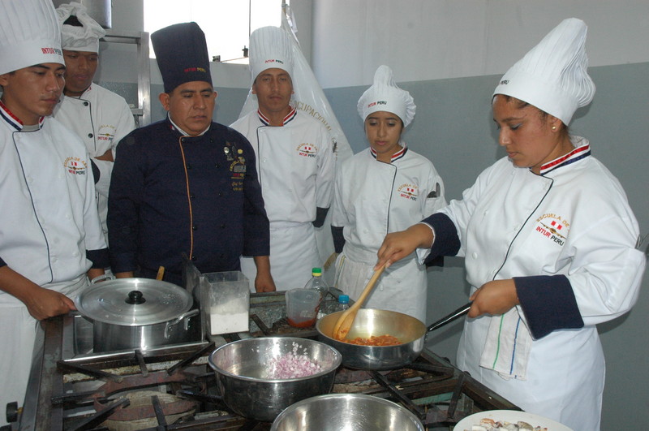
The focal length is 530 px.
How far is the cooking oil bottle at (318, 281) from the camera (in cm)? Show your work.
Opposite edges: (315, 267), (323, 299)
Physical span ≈ 11.3 cm
Span in pixels = √((323 − 315)² + (299 − 267)²) = 33 px
Distance = focal length × physical span ÷ span in pixels = 530 × 11.3 ÷ 33 = 181.5 cm
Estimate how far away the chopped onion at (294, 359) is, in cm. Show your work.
Opposite edges: (267, 368), (322, 368)
Physical span ≈ 12.4 cm
Span in pixels = 322 − 267 = 55 px
Distance = focal length × physical span ÷ span in pixels = 530 × 12.4 ÷ 55 = 119.5 cm
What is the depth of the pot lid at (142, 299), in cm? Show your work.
Opposite edges: (76, 302), (193, 302)
Physical span ≈ 30.5 cm
Span in pixels = 193 − 76 = 117 px
Distance = focal length × physical span ÷ span in pixels = 530 × 30.5 ÷ 117 = 138.2 cm
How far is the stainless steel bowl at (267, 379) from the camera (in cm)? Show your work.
Opposite edges: (208, 362), (341, 362)
Physical span ≈ 25.2 cm
Span in pixels = 341 − 208 = 133 px
Distance = focal length × physical span ÷ span in pixels = 530 × 25.2 ÷ 133 = 100.4 cm
